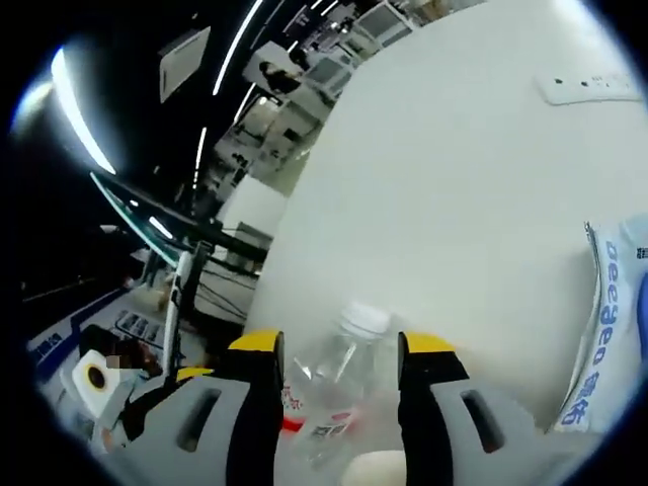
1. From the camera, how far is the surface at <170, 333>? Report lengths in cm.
approx. 23.9 cm
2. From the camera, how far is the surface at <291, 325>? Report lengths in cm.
approx. 24.0 cm
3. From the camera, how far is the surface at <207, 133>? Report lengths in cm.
approx. 390.3 cm
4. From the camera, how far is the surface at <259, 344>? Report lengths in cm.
approx. 8.5 cm
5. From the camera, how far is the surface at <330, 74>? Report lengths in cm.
approx. 195.4 cm
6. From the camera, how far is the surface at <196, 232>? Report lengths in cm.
approx. 41.0 cm
